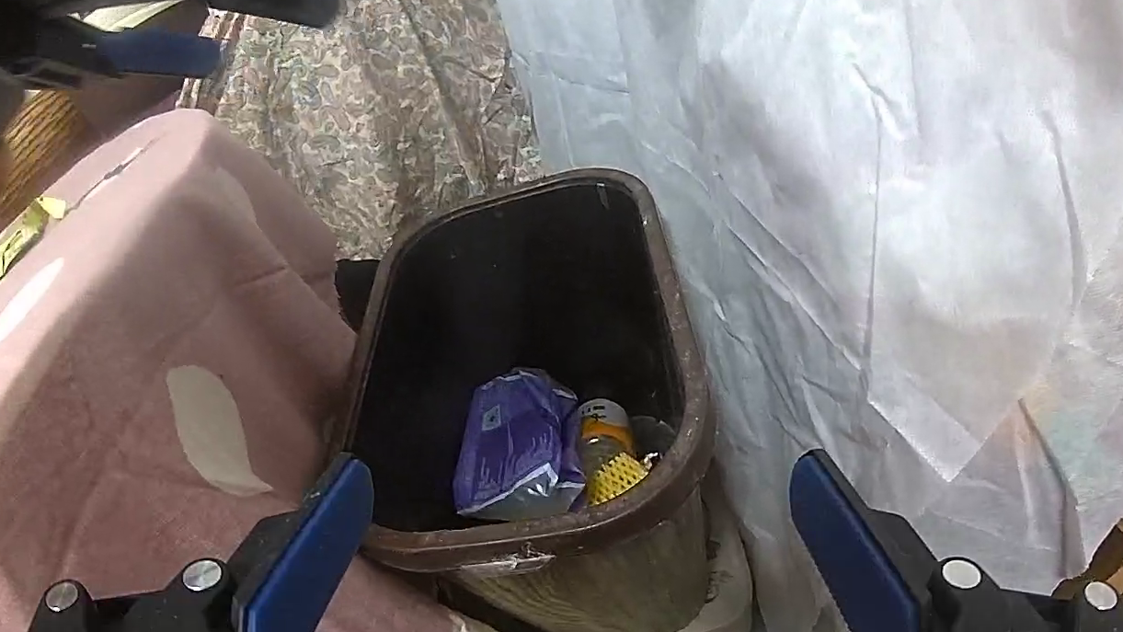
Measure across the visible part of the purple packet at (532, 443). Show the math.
Actual span ≈ 9.7 cm
Endpoints: (460, 449), (576, 440)
Span in the image = √((576 - 460)² + (449 - 440)²) = 116 px
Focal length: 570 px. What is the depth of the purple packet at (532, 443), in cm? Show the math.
Distance = focal length × actual span / span in the image = 570 × 9.7 / 116 = 47.7 cm
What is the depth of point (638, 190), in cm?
39.7
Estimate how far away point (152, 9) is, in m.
0.552
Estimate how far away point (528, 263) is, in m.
0.487
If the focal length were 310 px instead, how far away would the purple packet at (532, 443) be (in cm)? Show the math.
Distance = focal length × actual span / span in the image = 310 × 9.7 / 116 = 25.9 cm
